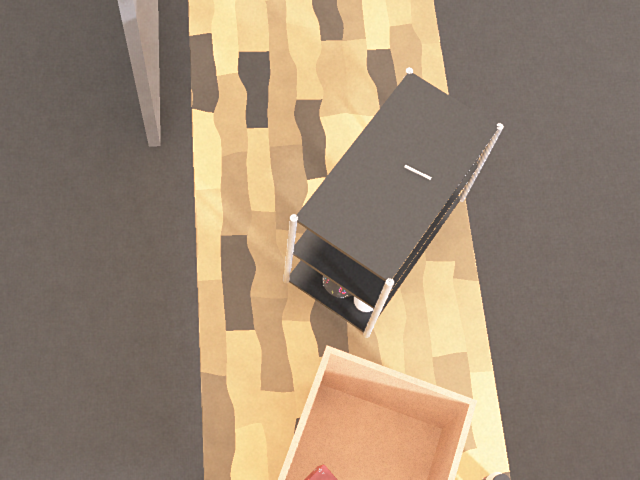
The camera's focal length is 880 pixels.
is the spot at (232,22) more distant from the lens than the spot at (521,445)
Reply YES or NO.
NO
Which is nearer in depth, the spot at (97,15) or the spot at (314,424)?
the spot at (314,424)
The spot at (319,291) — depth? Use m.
1.70 meters
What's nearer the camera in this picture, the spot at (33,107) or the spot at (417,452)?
the spot at (417,452)
